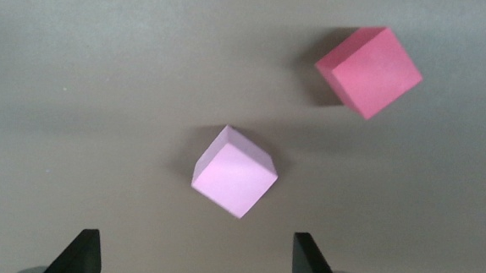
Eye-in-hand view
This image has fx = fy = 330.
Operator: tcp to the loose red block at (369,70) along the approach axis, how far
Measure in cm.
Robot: 13.8
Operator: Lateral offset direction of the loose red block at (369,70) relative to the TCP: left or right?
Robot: right
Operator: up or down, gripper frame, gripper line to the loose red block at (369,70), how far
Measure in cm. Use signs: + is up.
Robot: 10.0
